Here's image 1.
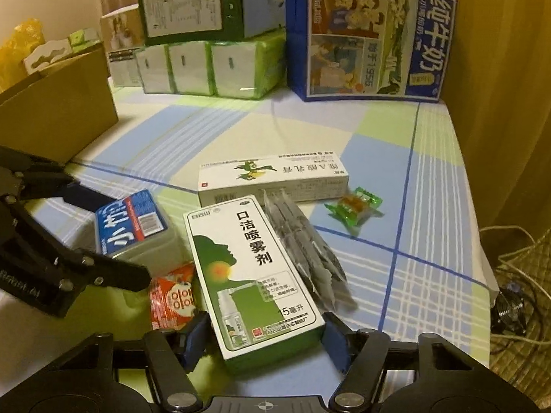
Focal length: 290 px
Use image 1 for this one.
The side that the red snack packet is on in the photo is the left.
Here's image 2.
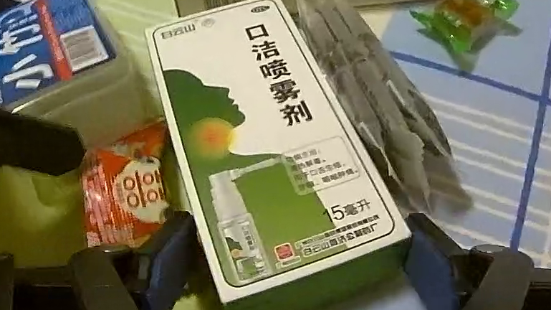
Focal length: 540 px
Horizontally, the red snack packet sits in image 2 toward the left.
